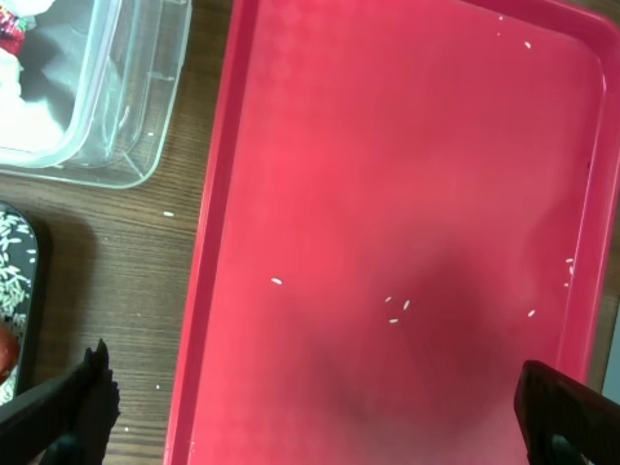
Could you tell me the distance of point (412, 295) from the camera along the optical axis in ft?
0.961

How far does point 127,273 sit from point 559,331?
316 millimetres

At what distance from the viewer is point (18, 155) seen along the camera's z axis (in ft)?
0.758

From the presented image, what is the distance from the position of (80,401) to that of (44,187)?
0.656 feet

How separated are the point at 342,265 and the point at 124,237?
138mm

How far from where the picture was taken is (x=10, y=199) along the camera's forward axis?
23.8 cm

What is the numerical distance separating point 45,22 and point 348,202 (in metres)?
0.203

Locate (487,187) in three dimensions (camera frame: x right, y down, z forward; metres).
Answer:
(0.129, -0.032, 0.302)

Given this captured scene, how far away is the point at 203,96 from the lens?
259 millimetres

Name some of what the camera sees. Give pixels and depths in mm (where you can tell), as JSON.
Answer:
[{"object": "flat red tray", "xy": [419, 155], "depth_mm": 289}, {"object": "clear tub", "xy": [123, 118]}]

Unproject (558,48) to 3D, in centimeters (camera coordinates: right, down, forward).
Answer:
(18.7, -13.8, 30.9)

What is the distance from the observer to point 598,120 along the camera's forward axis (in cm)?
32.0

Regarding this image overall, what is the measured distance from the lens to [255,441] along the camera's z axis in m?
0.274

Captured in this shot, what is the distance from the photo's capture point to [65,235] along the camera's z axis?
9.66 inches

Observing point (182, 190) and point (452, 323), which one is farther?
point (452, 323)

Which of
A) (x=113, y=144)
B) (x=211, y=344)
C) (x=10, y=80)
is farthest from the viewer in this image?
(x=211, y=344)

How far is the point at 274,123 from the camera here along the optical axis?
26.7 cm

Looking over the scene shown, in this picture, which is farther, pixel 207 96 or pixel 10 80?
pixel 207 96
